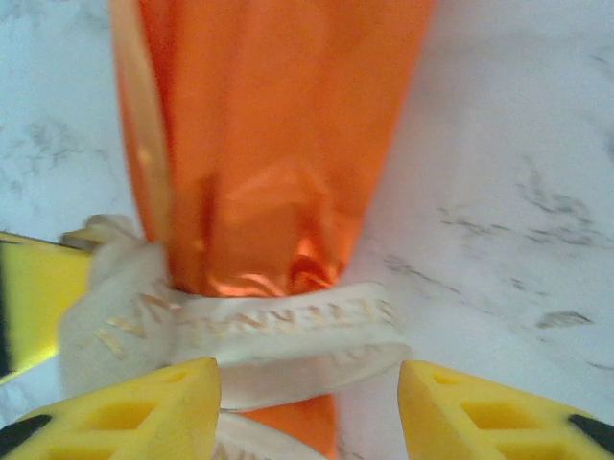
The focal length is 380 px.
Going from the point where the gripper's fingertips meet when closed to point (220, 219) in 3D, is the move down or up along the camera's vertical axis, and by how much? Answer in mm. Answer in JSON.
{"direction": "up", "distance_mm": 40}

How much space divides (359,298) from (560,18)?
0.384 feet

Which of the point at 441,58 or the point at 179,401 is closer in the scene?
the point at 179,401

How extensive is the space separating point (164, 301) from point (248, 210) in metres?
0.039

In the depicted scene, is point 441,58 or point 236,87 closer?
point 236,87

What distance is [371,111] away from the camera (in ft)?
0.415

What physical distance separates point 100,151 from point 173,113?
17.8 centimetres

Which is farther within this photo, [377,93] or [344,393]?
[344,393]

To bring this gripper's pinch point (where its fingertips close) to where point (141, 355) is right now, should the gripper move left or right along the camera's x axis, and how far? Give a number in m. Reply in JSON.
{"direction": "left", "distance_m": 0.047}

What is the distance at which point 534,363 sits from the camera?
0.126m

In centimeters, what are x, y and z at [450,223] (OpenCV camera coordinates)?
(5.4, -0.4, 14.2)

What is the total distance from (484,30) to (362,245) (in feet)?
0.307

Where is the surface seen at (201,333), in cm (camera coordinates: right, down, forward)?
(-3.3, 3.2, 12.0)

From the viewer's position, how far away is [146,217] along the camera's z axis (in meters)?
0.150

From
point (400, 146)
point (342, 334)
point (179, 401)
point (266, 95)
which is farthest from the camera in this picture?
point (400, 146)

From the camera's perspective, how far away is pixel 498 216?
13.4 centimetres

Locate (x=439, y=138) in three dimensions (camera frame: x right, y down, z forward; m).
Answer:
(0.051, -0.037, 0.145)

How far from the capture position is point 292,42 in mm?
104

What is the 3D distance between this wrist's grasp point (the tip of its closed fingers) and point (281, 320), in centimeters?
3.5

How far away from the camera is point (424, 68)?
0.149 m

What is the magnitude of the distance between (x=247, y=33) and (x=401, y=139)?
75mm

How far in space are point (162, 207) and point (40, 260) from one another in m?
0.042

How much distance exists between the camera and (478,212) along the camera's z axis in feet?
0.451

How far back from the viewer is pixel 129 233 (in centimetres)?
12.5

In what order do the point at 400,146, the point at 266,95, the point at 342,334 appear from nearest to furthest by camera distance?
the point at 266,95
the point at 342,334
the point at 400,146

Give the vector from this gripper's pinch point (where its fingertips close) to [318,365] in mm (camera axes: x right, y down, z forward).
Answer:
(4, 10, 38)

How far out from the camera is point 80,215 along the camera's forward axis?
27.6 cm
